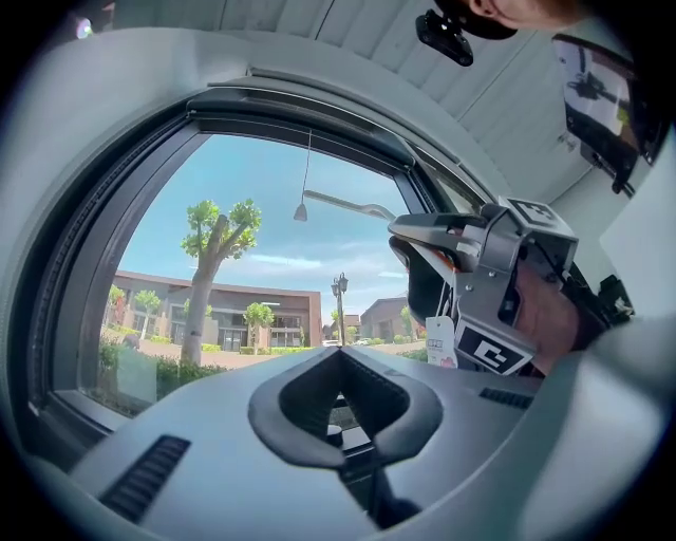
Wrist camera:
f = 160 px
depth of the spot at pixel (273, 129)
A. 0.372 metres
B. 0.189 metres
A.

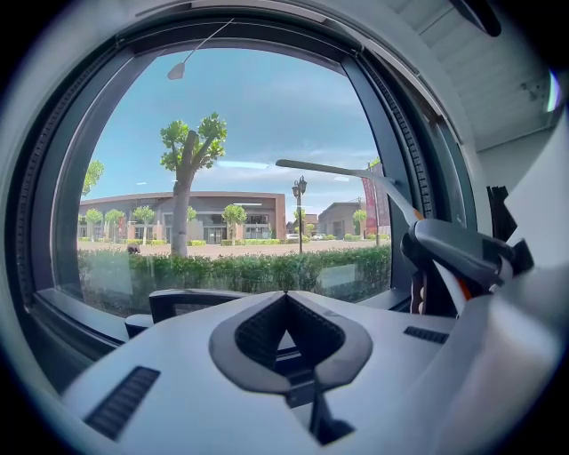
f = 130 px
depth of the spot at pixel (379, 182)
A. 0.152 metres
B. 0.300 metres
A.

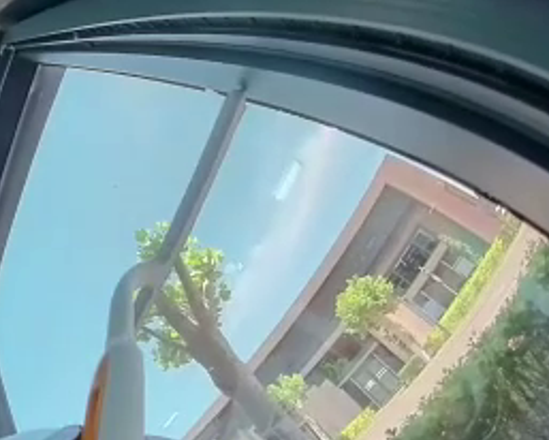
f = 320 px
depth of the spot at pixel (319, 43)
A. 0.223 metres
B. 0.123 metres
B.

